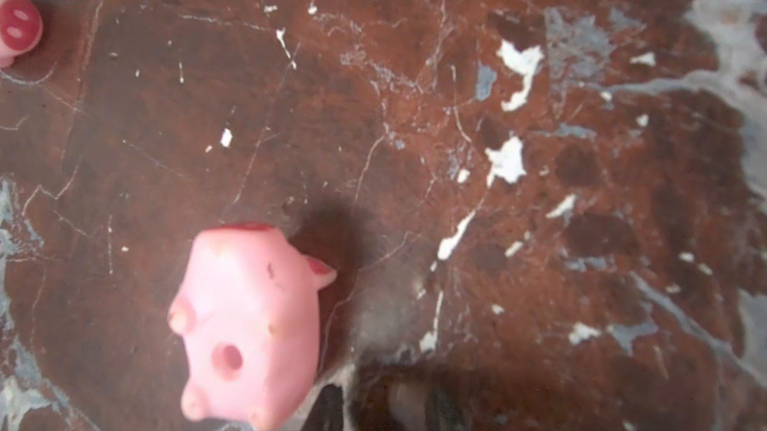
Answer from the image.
(1) How far away is the small pink rubbery toy pig at (246, 303) from the hand's fingertips?
Solution: Estimated at 3.8 cm.
